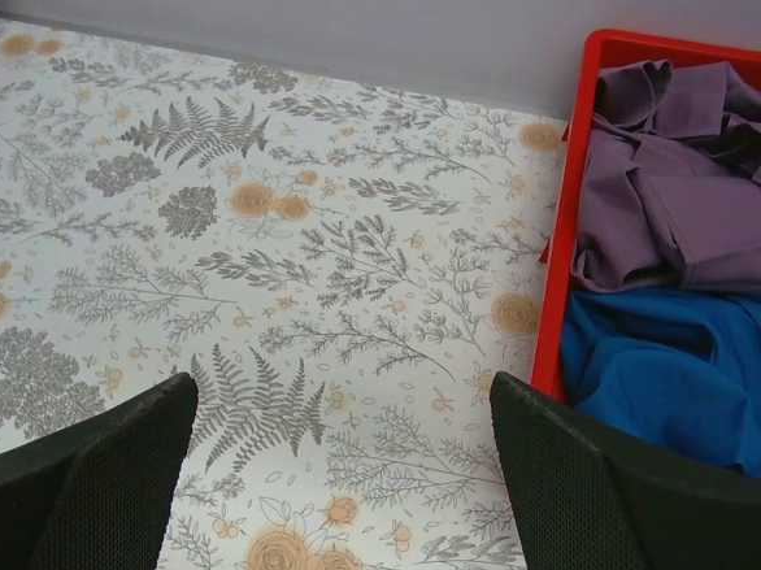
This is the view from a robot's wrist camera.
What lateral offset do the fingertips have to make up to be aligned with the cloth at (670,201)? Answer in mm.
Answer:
Right 218 mm.
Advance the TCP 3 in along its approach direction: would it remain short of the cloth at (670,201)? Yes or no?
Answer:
Yes.
